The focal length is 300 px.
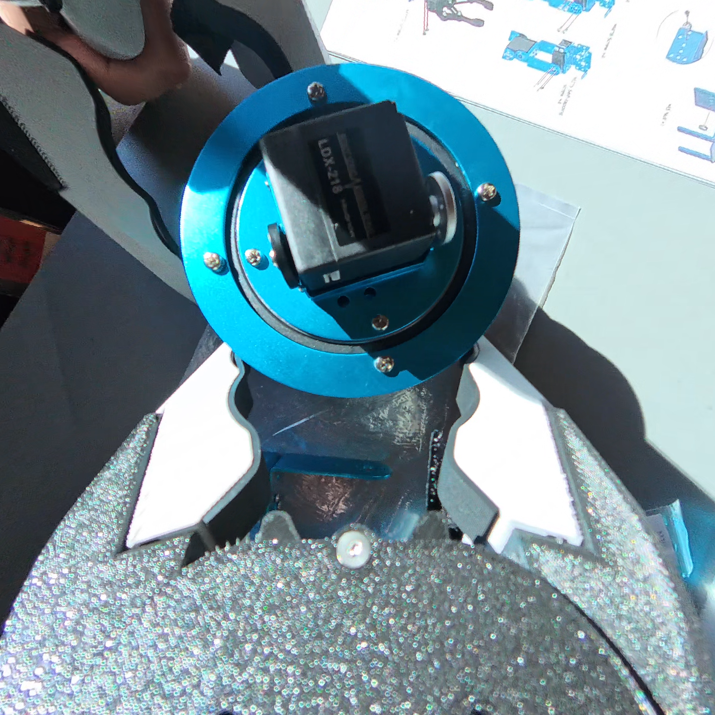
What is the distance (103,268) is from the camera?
0.183 metres

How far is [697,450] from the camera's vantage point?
177 mm

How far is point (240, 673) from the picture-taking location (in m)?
0.039

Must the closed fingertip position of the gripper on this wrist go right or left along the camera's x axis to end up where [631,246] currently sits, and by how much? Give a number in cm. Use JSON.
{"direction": "right", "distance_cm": 16.6}

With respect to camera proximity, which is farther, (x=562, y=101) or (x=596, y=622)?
(x=562, y=101)

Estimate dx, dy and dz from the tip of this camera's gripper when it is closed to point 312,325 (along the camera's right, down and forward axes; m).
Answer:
(-0.015, 0.004, -0.047)

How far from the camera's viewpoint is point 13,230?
26.6cm

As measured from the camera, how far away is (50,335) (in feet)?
0.595

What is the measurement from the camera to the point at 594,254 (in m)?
0.181

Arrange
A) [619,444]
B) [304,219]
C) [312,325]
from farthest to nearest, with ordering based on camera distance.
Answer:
[619,444]
[312,325]
[304,219]

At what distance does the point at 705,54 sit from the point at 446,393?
257mm

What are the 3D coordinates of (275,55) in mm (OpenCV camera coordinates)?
(-33, -122, 122)

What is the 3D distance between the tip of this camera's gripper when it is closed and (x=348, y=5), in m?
0.205

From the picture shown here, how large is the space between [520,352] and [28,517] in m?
0.308

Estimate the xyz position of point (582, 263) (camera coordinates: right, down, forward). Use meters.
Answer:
(0.136, -0.057, 0.181)

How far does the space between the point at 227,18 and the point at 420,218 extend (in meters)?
0.114

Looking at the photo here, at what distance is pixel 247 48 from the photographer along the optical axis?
130mm

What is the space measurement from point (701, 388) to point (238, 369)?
0.256m

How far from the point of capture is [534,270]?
0.594 ft

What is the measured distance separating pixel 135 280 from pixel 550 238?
253 millimetres

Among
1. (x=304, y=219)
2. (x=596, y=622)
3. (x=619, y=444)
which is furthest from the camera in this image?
(x=619, y=444)

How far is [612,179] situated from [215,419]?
9.89 inches

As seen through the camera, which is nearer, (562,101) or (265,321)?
(265,321)

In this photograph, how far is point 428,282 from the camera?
105 mm

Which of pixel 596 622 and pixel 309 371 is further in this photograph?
pixel 309 371

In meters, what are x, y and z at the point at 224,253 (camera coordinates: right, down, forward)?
(-0.047, -0.037, 0.106)

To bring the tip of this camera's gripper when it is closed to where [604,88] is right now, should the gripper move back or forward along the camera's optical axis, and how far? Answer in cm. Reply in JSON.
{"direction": "forward", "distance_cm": 3.0}
